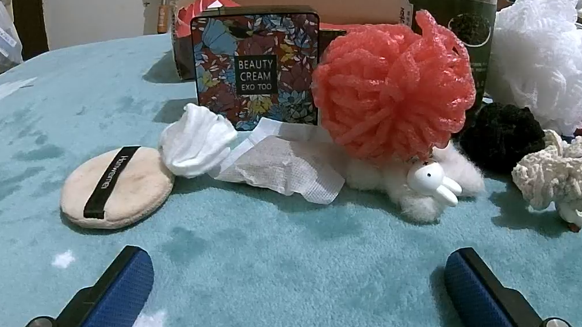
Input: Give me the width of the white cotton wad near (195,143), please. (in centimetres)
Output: 3.1 centimetres.
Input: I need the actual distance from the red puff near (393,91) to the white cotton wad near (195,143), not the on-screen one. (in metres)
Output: 0.079 metres.
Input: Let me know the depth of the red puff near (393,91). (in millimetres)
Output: 114 millimetres.
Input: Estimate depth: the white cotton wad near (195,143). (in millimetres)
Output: 139 millimetres.
